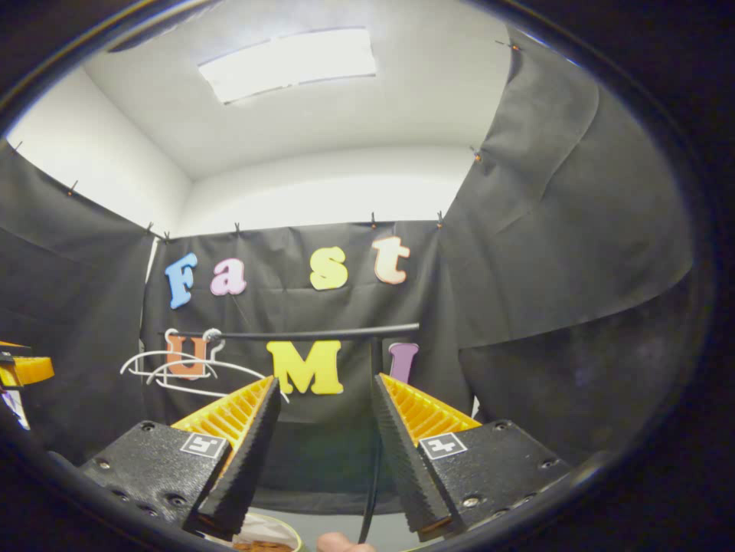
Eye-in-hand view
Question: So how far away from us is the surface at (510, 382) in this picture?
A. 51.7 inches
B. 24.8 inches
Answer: B

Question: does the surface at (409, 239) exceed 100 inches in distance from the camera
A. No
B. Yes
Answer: A

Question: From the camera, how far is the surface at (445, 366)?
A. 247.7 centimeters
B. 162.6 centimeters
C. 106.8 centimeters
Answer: C

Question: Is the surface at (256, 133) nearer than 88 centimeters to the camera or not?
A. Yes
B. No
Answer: B

